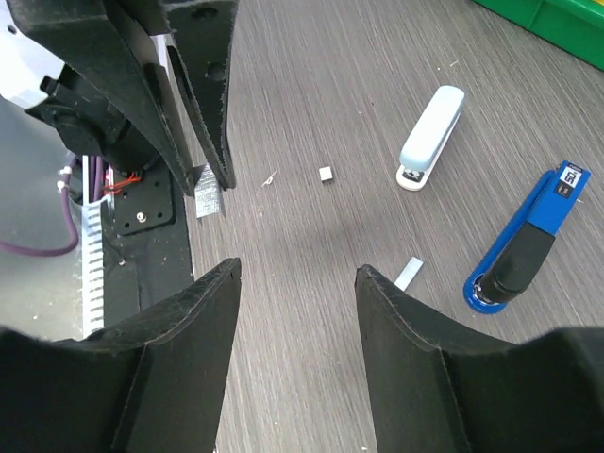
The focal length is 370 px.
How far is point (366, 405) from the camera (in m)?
0.32
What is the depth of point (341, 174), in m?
0.39
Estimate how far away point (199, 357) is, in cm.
9.2
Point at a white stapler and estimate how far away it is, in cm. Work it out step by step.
Position in the image: (432, 138)
Endpoints: (403, 187), (454, 86)
Span in pixels = √((454 - 403)² + (187 - 86)²) = 113 px
Physical span ≈ 10.8 cm
Distance from the camera = focal length × physical span / span in pixels = 370 × 10.8 / 113 = 35.4 cm
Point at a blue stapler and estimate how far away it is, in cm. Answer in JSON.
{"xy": [527, 244], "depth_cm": 28.1}
